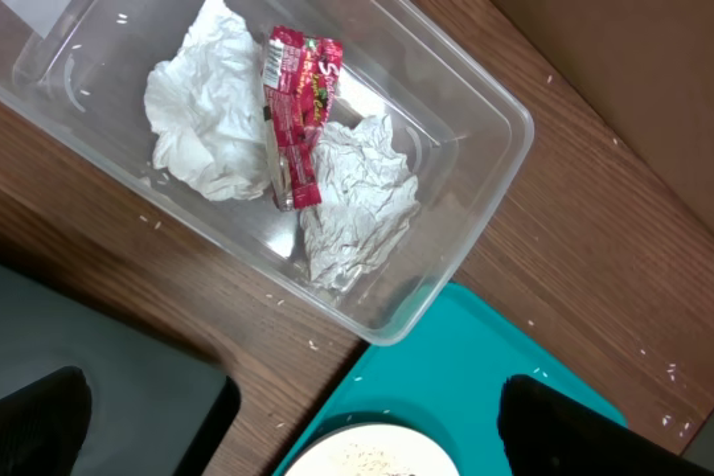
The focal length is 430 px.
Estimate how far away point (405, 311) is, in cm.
27.9
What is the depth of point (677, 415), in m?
0.470
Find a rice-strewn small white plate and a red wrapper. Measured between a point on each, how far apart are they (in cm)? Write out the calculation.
Rice-strewn small white plate: at (369, 450), depth ≈ 39.0 cm
Red wrapper: at (302, 68), depth ≈ 32.4 cm
Difference in the image plane ≈ 32.8 cm
Depth difference = 39.0 - 32.4 = 6.6 cm
Total distance = √(difference in the image plane² + depth difference²) = √(32.8² + 6.6²) = 33.5 cm
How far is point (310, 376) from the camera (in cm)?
38.2
